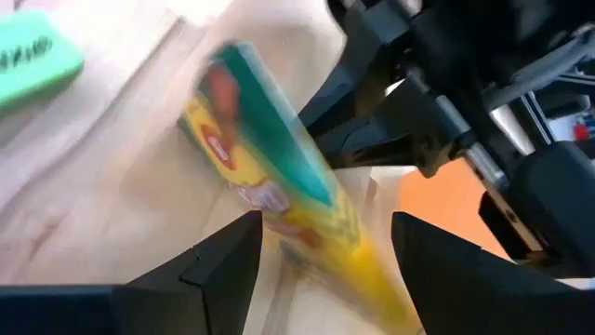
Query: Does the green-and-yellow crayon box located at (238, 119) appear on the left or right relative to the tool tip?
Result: left
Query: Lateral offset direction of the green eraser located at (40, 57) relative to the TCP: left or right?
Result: Left for the green eraser located at (40, 57).
